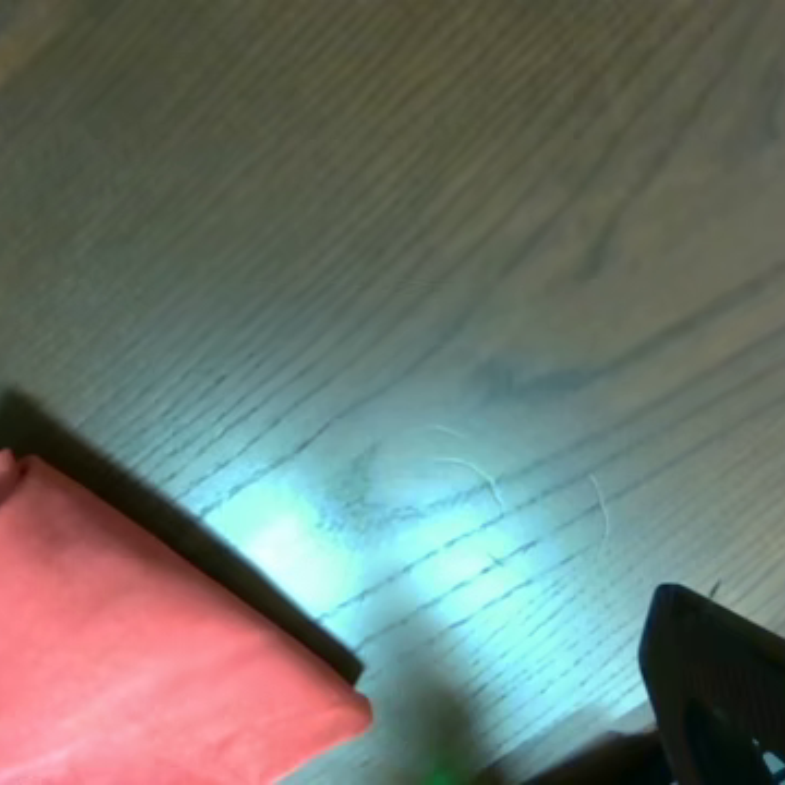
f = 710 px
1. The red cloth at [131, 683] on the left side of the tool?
Yes.
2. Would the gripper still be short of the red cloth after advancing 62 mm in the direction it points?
Yes.
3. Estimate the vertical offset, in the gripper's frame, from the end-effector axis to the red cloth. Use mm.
down 146
